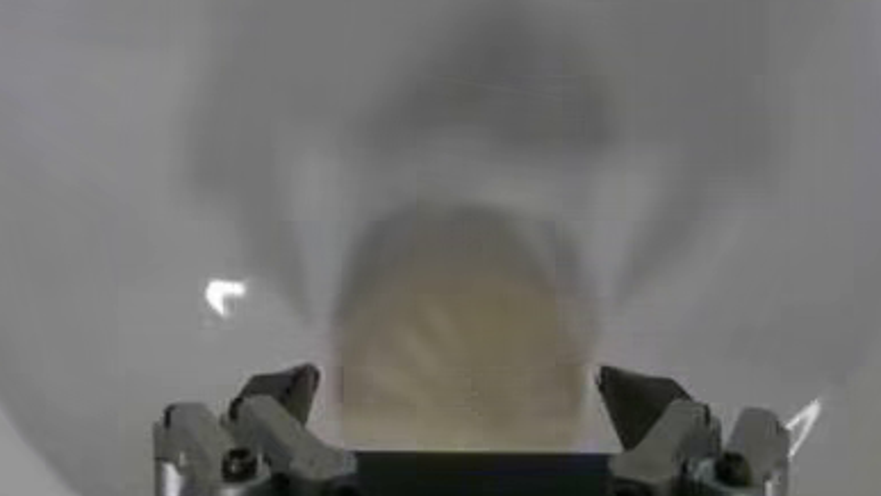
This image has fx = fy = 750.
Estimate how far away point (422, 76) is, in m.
0.24
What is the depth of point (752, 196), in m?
0.25
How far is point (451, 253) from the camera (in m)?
0.25
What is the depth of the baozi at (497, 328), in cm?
25.4
